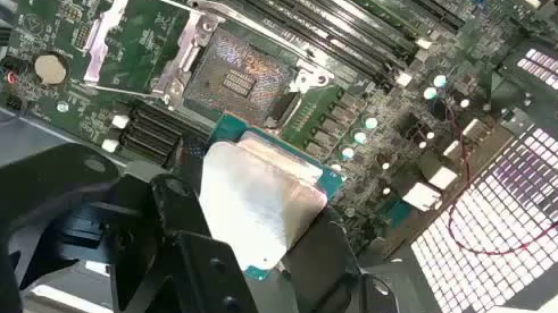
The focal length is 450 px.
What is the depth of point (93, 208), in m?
0.099
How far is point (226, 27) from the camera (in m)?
0.278
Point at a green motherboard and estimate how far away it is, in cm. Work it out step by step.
Location: (355, 53)
Edge pixels: (7, 98), (526, 98)
Size in the image = 526 - 7 = 519 px
Physical size ≈ 34.2 cm
Distance from the camera = focal length · physical size / size in the image = 450 · 34.2 / 519 = 29.7 cm
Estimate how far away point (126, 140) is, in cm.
31.8
